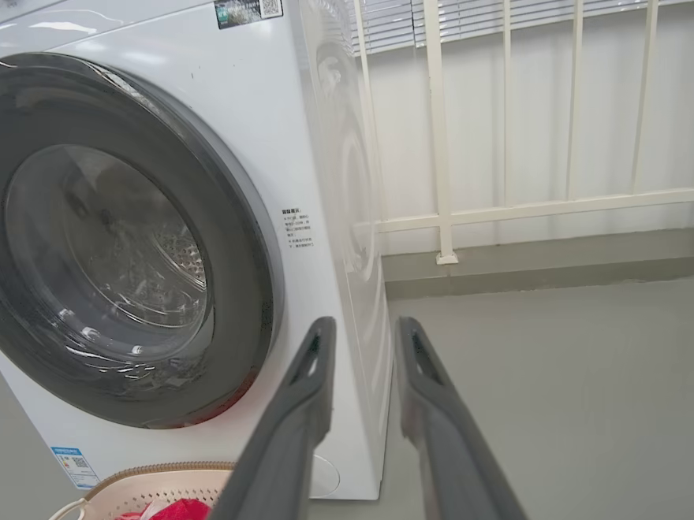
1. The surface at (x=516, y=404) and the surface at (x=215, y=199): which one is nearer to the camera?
Looks like the surface at (x=215, y=199).
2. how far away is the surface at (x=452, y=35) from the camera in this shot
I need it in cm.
Maybe 107.0 cm.
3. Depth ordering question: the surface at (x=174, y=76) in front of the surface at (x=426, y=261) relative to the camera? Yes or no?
yes
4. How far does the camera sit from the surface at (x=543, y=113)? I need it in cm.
Close to 113.6 cm.
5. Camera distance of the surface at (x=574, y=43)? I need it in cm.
103.2 cm or so.
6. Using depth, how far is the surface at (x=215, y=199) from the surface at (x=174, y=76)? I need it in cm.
13.5 cm or so.
